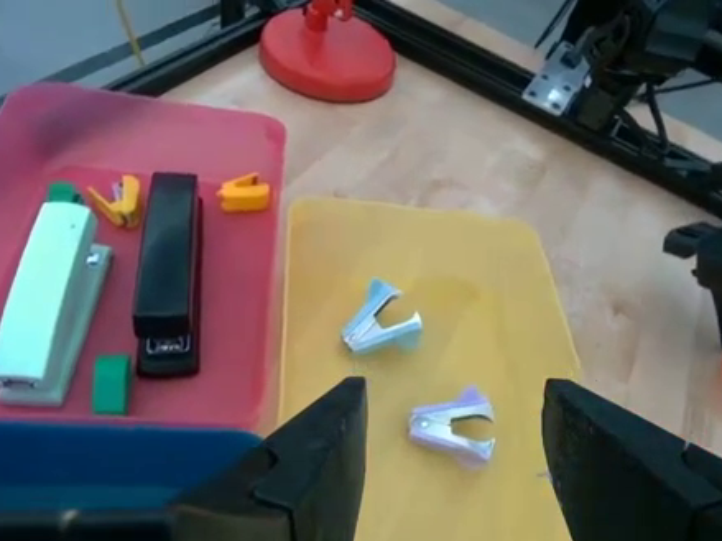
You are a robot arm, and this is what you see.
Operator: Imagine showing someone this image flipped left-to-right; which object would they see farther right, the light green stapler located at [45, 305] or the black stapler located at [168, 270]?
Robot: The light green stapler.
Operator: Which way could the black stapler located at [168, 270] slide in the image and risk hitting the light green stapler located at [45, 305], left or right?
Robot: Left.
